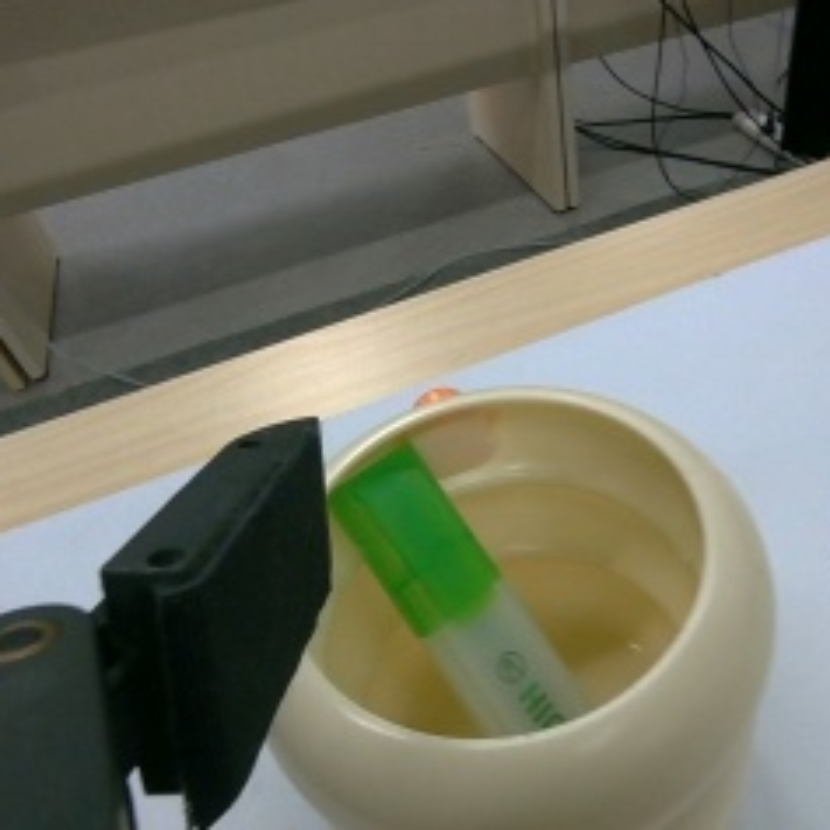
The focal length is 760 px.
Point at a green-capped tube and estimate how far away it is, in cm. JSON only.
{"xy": [460, 597], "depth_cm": 16.5}
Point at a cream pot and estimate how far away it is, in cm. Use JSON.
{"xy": [562, 775], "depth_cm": 11.2}
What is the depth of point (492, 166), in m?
2.192
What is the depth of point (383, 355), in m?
0.392
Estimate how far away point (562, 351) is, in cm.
34.3
